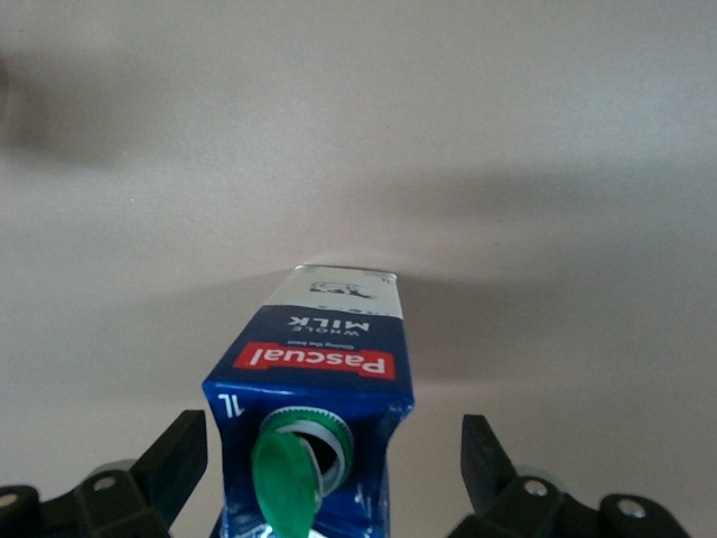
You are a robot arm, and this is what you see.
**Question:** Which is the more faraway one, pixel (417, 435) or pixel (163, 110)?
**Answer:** pixel (417, 435)

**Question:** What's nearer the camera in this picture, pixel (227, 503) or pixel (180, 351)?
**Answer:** pixel (227, 503)

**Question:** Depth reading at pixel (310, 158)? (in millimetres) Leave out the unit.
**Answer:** 307

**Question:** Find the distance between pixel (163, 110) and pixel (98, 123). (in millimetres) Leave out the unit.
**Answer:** 49

